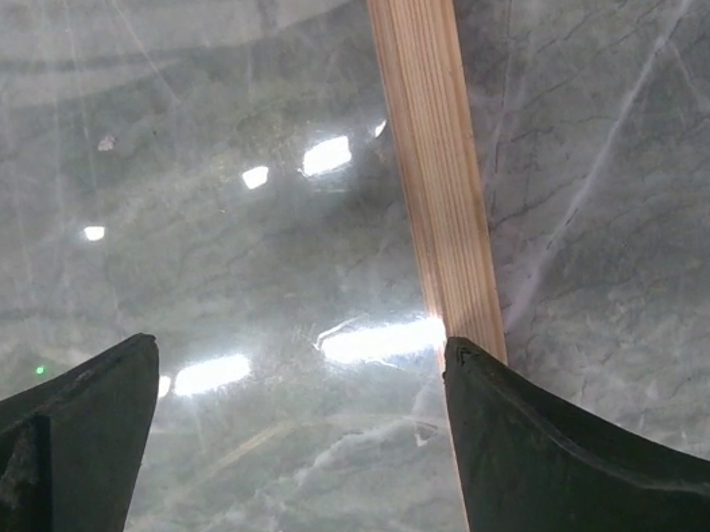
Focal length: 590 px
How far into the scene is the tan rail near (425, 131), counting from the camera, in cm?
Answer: The depth is 15.3 cm.
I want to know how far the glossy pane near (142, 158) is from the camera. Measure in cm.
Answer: The glossy pane near (142, 158) sits about 17.2 cm away.
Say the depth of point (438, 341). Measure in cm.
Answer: 17.6 cm from the camera.
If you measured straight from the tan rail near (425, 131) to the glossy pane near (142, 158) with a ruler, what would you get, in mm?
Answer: The distance is about 84 mm.
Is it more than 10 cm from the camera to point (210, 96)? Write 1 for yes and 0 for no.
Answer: 1
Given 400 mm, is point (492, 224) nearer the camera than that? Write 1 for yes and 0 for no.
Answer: 1
